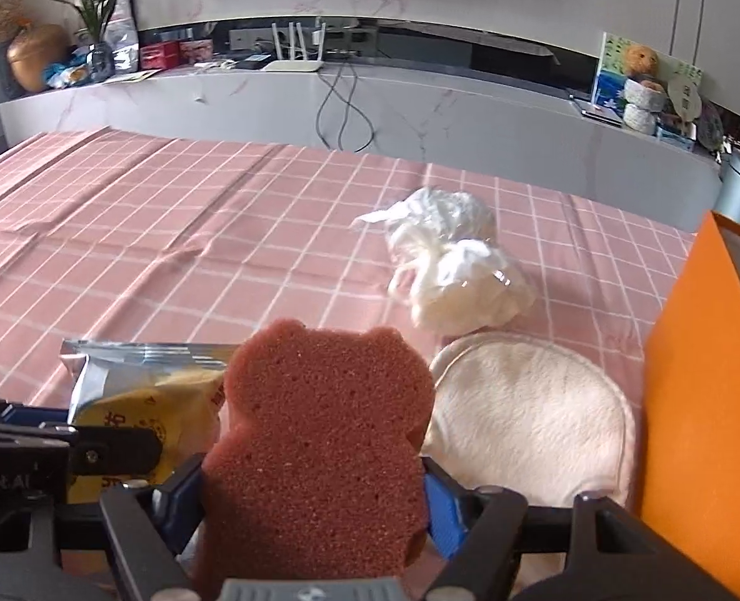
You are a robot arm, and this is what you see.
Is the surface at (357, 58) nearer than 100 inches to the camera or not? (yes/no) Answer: Yes
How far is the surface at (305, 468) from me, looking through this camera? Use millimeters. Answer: About 116 millimeters
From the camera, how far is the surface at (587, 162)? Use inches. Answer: About 52.9 inches
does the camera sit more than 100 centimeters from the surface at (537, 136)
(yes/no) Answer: Yes
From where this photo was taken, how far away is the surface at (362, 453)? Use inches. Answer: About 4.8 inches
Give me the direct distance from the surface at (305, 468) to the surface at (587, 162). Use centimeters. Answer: About 150.7 centimeters
